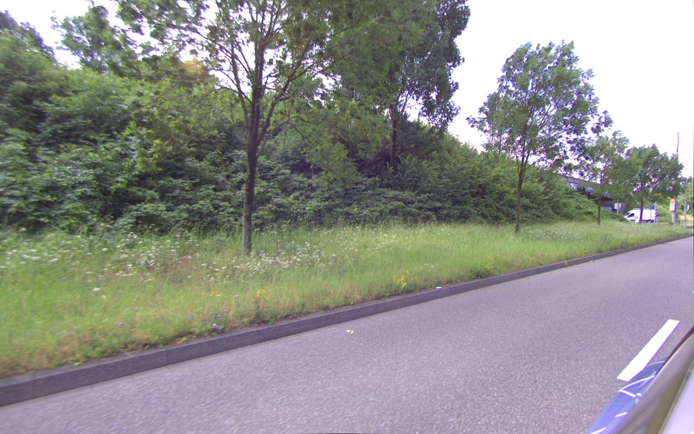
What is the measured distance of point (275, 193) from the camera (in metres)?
12.6

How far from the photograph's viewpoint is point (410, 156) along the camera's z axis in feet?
63.8

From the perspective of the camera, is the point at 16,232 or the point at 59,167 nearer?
the point at 16,232

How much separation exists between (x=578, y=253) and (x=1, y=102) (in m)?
19.5

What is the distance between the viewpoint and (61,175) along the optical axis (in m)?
8.73

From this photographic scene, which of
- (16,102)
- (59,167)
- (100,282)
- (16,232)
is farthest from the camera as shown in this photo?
(16,102)

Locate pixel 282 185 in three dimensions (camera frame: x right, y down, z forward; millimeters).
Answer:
(-2329, -1028, 13983)

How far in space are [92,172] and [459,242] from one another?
10.9 metres

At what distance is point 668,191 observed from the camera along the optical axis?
3538 cm

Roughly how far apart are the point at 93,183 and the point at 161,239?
8.08 feet

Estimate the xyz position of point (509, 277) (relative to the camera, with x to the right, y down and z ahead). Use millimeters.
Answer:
(3895, 1456, 8339)

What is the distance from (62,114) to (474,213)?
19363 millimetres

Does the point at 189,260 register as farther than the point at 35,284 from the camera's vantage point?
Yes

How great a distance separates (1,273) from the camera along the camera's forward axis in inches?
225

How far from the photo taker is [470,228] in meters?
15.5

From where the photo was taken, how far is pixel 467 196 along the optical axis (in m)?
20.4

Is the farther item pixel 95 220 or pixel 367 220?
pixel 367 220

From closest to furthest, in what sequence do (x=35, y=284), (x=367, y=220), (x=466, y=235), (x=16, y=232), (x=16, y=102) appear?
(x=35, y=284) → (x=16, y=232) → (x=16, y=102) → (x=466, y=235) → (x=367, y=220)

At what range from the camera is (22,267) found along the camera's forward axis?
6008mm

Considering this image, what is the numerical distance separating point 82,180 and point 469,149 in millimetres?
27559

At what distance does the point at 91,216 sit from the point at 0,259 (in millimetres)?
3761

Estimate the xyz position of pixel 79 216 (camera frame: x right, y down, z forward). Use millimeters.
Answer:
(-6542, 98, 8931)

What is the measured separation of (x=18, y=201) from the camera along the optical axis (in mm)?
8236
